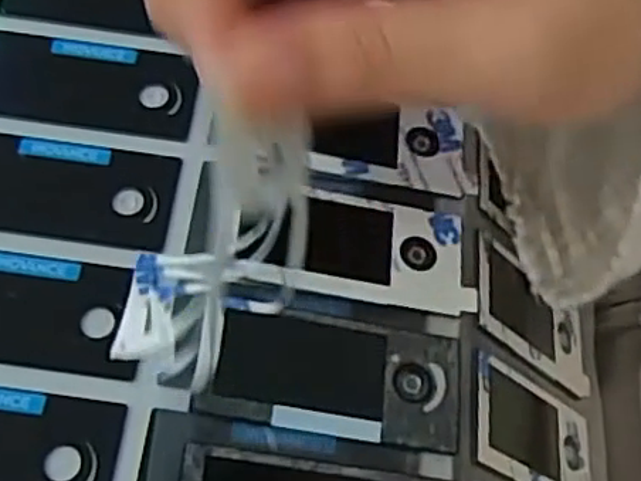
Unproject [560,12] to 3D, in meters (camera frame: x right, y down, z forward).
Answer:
(0.045, -0.042, 0.161)

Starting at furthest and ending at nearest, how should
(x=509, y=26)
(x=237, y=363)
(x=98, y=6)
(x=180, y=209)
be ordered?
(x=98, y=6), (x=180, y=209), (x=237, y=363), (x=509, y=26)

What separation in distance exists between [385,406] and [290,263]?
0.128 feet

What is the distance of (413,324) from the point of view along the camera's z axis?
0.20m

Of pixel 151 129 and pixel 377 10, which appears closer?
pixel 377 10

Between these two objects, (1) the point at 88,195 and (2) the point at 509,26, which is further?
(1) the point at 88,195

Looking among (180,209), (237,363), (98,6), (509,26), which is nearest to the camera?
(509,26)

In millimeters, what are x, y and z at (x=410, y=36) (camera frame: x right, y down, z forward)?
(17, -38, 162)

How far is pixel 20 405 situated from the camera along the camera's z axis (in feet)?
0.61

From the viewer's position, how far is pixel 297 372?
0.618 ft

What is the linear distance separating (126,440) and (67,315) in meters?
0.03

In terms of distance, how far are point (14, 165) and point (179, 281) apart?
0.06 m

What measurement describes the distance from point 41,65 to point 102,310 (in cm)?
7.5

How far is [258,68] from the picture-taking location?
160 millimetres

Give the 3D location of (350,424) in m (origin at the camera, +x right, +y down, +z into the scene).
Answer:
(0.007, 0.040, 0.185)

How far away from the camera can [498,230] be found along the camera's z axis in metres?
0.23

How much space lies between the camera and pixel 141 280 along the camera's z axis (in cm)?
19.0

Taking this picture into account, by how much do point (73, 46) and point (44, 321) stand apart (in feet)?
0.27

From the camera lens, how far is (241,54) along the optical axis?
0.16 m

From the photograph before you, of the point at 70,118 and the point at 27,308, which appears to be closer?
the point at 27,308

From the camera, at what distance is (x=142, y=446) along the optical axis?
0.607 feet

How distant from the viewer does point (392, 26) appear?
0.16 metres

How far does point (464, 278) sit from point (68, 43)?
0.12 metres
